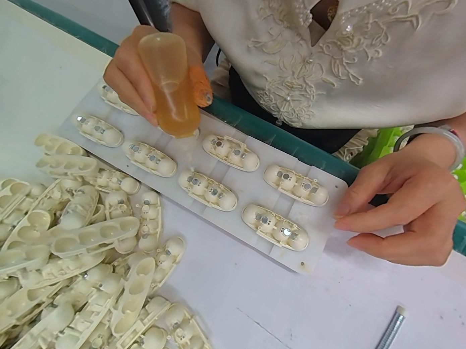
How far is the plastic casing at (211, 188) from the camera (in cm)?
20.1
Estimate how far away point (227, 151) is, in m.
0.201
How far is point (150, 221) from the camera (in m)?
0.207
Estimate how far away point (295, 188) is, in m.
0.189
